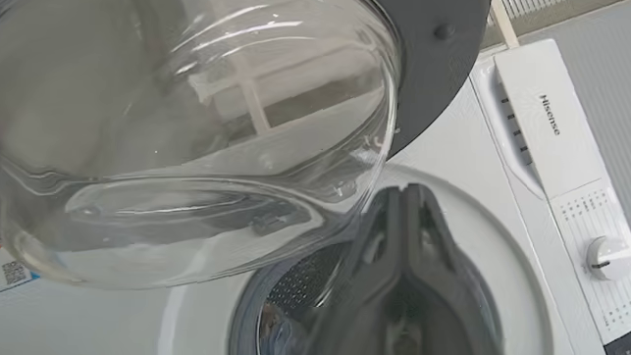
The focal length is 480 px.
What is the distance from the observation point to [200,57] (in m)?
0.231

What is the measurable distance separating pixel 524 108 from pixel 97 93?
0.447m

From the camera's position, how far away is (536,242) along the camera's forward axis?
1.683 feet

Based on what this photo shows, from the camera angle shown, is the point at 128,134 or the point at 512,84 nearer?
the point at 128,134

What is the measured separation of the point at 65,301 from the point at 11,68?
1.511ft

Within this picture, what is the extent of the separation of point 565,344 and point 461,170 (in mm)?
220

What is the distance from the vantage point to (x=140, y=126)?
0.799 feet

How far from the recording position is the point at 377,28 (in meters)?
0.264

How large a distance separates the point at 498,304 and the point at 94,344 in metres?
0.457

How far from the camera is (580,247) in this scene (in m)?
0.504

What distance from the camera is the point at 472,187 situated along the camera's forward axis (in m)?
0.529

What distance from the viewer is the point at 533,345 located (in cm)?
52.5

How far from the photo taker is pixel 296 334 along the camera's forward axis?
1.943ft

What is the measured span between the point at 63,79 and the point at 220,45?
6.9cm

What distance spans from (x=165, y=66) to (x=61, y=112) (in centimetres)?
5.1

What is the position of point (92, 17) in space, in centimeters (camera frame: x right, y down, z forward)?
(-9.5, -7.0, 22.0)

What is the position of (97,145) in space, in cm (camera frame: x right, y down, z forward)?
(-10.0, -1.6, 24.7)

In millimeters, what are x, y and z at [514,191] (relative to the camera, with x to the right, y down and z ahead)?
(226, 20, 522)

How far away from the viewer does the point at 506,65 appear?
528 mm

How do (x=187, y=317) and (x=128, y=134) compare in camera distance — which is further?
(x=187, y=317)
